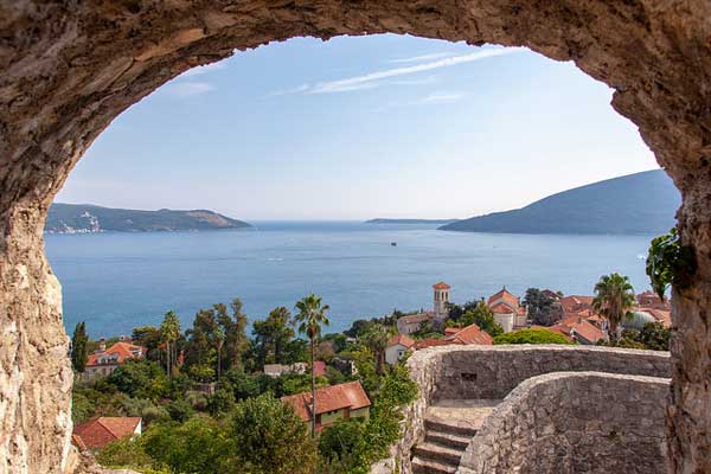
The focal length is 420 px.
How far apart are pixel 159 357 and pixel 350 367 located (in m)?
22.3

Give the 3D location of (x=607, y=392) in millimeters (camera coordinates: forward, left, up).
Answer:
(7191, -4295, -2658)

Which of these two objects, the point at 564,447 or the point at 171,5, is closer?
the point at 171,5

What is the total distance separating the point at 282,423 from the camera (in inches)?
696

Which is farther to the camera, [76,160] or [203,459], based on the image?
[203,459]

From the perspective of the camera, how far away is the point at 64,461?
157 inches

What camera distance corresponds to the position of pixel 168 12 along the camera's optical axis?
2.61m

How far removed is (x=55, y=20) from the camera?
7.69 feet

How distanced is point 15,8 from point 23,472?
3219mm

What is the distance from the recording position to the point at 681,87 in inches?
100

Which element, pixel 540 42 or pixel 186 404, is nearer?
pixel 540 42

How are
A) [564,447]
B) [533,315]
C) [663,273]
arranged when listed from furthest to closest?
[533,315] > [564,447] > [663,273]

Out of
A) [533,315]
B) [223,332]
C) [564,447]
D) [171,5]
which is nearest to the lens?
[171,5]

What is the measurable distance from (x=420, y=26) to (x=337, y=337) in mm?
59626

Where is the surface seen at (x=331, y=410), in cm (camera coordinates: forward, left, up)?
(3180, 183, -1309)

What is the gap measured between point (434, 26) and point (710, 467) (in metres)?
3.44

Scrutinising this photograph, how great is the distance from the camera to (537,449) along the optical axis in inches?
282

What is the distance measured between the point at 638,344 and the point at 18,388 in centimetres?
2162

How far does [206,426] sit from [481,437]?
61.8 feet

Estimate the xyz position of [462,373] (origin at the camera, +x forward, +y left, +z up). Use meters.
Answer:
(9.00, -2.29, -2.92)

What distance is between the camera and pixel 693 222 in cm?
291

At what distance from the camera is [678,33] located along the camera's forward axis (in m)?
2.33

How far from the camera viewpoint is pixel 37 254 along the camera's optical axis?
3537 millimetres
